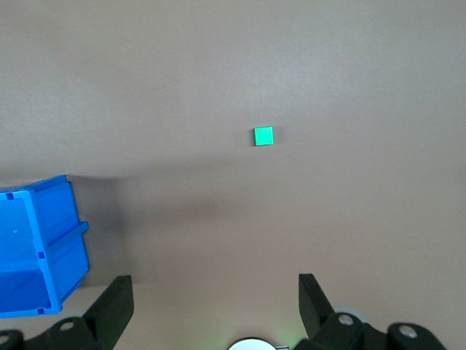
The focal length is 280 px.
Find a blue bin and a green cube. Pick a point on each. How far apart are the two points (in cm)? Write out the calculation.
Blue bin: pixel (44, 265), depth ≈ 51.9 cm
Green cube: pixel (264, 134), depth ≈ 57.6 cm
Offset in the image plane ≈ 48.5 cm
Depth offset = 57.6 - 51.9 = 5.7 cm
Straight-line distance = √(offset in the image plane² + depth offset²) = √(48.5² + 5.7²) = 48.8 cm
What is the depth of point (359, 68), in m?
0.576
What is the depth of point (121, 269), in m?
0.689
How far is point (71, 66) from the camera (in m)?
0.592
